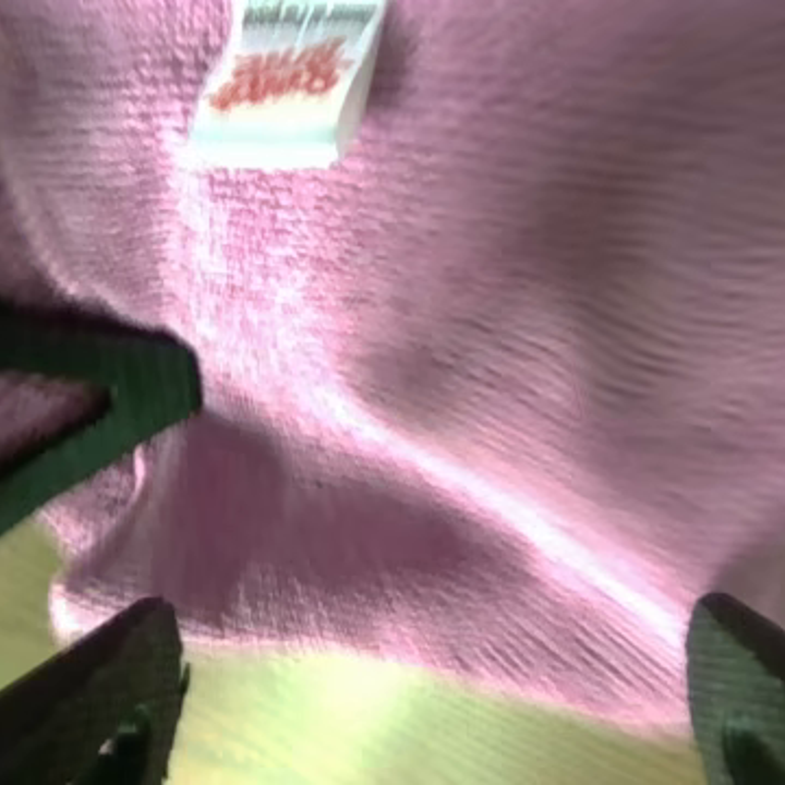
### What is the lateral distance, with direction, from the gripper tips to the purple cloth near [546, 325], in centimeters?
2.0 centimeters to the right

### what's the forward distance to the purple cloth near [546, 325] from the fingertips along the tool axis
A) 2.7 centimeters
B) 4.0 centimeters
B

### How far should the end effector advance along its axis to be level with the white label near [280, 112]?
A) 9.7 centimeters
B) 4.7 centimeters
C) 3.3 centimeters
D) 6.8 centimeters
C

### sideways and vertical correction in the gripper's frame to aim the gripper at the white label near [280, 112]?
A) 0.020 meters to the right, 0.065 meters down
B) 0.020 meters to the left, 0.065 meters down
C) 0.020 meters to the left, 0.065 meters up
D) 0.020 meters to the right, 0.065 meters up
C

